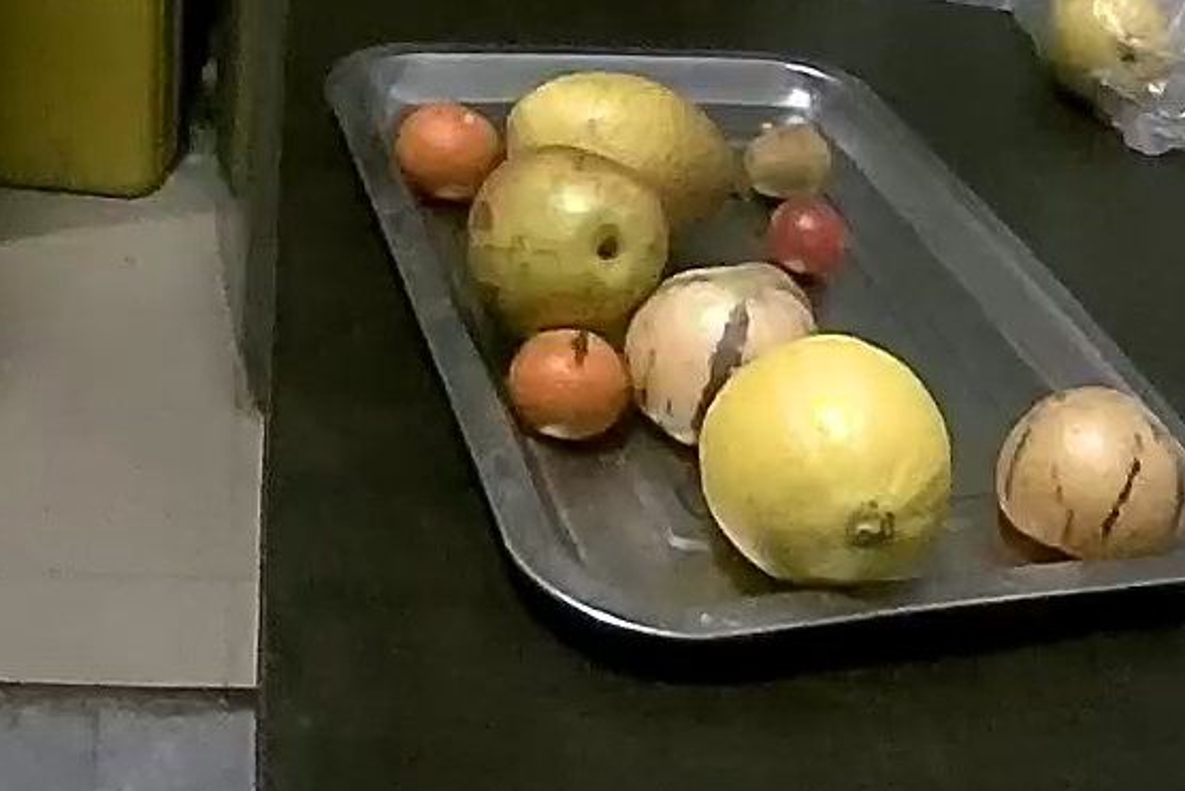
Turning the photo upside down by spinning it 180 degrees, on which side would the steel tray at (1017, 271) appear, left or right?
left

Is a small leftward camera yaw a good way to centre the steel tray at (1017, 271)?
no

